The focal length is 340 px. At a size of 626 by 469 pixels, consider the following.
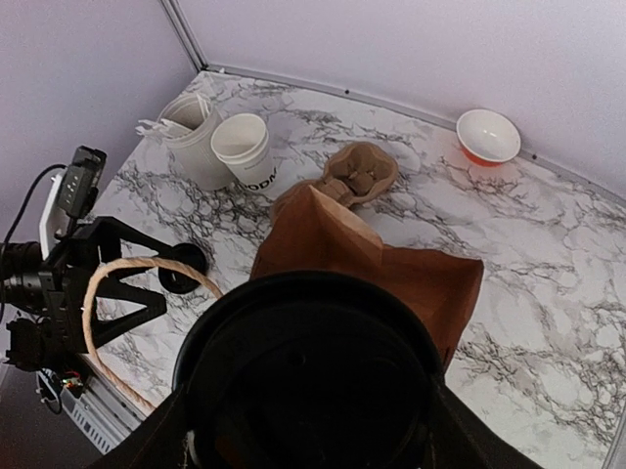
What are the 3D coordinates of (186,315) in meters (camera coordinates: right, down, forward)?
(-0.194, 0.137, 0.520)

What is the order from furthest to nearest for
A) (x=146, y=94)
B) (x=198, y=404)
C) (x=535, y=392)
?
(x=146, y=94)
(x=535, y=392)
(x=198, y=404)

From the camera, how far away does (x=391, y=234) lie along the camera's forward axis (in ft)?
1.694

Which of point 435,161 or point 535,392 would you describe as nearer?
point 535,392

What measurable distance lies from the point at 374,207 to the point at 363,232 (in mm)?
351

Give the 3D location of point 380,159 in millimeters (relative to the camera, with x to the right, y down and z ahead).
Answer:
(122, -116, 526)

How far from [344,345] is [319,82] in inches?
27.96

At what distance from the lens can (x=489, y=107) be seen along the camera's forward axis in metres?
0.521

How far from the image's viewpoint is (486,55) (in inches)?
17.17

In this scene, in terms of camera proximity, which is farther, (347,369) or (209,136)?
(209,136)

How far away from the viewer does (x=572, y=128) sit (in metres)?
0.439

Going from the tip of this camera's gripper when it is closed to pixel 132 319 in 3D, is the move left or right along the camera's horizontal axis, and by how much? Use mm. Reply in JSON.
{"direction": "left", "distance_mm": 131}

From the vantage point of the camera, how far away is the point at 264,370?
0.088 meters

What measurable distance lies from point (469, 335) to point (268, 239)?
0.371 metres

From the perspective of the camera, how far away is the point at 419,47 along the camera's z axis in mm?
497

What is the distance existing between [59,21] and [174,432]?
756mm

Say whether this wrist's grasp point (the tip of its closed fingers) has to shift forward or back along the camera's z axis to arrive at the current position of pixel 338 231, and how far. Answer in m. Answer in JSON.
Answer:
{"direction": "forward", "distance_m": 0.118}

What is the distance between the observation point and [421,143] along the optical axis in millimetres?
580

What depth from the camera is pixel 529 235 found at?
46.9 cm

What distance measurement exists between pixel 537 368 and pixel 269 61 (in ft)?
2.640

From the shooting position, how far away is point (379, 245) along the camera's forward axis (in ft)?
0.647

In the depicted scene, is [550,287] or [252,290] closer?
[252,290]

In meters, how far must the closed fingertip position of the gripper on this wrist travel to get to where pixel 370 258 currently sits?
0.125

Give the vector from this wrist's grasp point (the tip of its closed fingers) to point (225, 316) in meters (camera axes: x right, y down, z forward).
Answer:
(-0.024, -0.027, 0.000)

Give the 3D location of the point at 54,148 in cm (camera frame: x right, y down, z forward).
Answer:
(-53.7, -17.9, 57.0)

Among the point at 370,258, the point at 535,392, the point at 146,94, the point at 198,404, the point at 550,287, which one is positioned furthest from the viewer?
the point at 146,94

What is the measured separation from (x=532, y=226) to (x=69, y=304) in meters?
0.616
